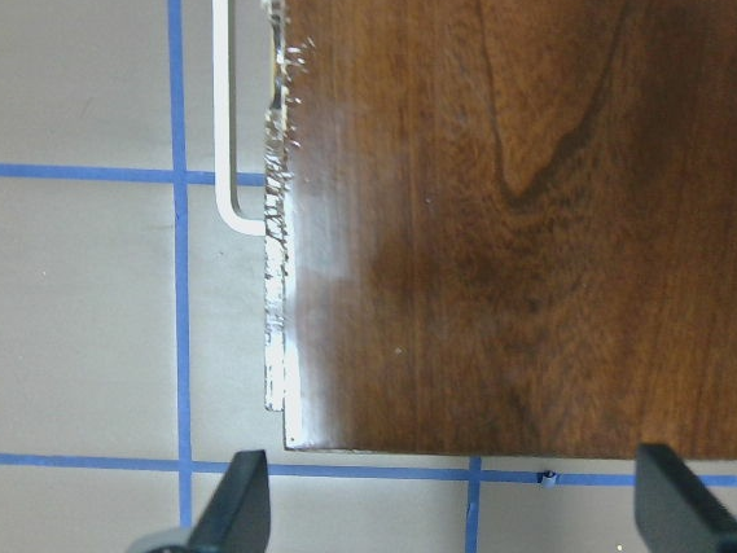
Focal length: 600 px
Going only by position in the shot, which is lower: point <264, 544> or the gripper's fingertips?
Point <264, 544>
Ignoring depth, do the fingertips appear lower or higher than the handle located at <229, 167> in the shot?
Lower
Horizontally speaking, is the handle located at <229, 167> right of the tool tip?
Nope
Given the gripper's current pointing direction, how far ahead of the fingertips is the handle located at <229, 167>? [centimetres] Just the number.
15.6
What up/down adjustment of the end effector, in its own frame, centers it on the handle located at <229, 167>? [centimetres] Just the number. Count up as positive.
8.0
